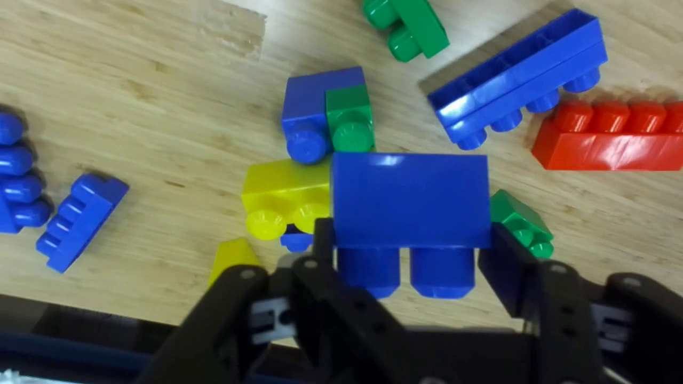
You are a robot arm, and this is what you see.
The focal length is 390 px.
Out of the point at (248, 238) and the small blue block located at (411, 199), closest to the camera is the small blue block located at (411, 199).
